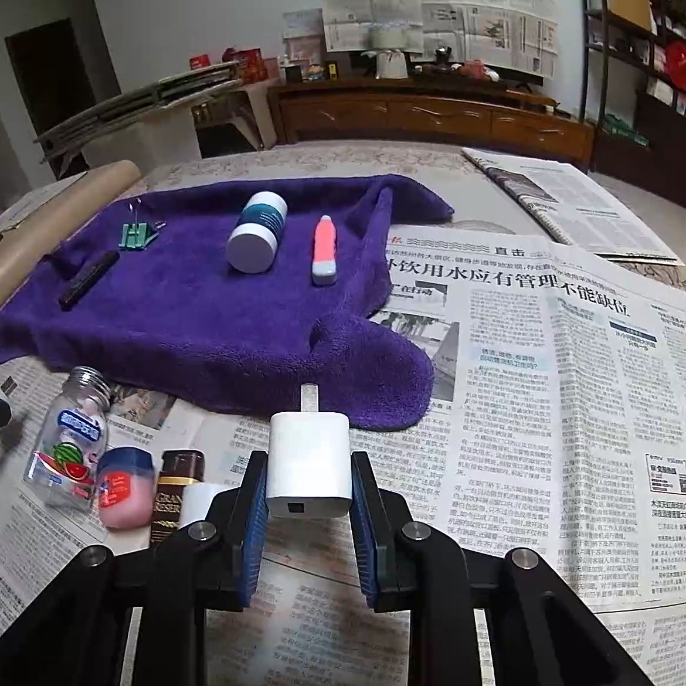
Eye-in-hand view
Width of the white charger please. [cm] Answer in JSON.
Answer:
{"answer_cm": 2.5}
Roughly how far is the white charger located at (309, 442) from the pink jar located at (124, 469) in the actual scene (cm)? Answer in JSON.
Answer:
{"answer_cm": 10.1}
Work out whether the pink jar or the paper located at (563, 199) is the more distant one. Answer in JSON.
Answer:
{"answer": "paper"}
Depth check: which is nearer the camera, the white roll located at (199, 496) or the white charger? Answer in JSON.
Answer:
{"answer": "white charger"}
